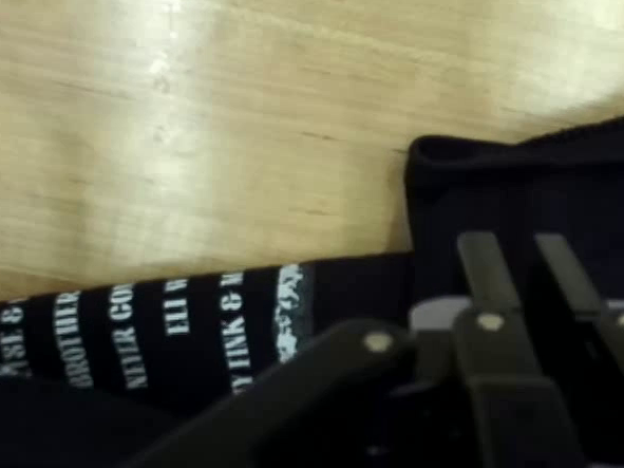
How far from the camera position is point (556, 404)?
9.7 cm

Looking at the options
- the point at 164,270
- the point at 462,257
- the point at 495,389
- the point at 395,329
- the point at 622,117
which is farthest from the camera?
the point at 164,270

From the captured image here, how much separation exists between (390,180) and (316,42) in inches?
1.81

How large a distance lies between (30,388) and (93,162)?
0.069 meters

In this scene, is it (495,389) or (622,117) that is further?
(622,117)

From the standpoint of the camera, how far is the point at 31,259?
0.241 m

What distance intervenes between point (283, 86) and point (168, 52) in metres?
0.034

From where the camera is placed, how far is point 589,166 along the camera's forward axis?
0.682 ft

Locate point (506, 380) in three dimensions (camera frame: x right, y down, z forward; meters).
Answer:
(0.026, 0.020, 0.103)

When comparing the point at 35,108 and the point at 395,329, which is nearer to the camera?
the point at 395,329

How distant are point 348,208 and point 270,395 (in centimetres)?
13.2

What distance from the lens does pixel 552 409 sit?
3.78 inches

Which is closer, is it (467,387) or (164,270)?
(467,387)

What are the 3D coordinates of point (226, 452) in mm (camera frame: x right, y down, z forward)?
(-10, 26, 96)

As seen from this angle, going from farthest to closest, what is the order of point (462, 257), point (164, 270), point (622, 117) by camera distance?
point (164, 270)
point (622, 117)
point (462, 257)

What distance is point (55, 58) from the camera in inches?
9.02

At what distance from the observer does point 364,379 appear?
0.110 meters

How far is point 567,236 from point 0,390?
0.153 metres

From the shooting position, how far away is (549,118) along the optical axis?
22.7 centimetres

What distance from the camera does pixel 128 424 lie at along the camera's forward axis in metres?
0.200

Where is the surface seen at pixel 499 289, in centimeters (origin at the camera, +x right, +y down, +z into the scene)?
(3.4, 1.0, 13.8)

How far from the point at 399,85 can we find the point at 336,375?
13.4 cm

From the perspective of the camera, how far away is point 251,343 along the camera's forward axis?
0.734 feet
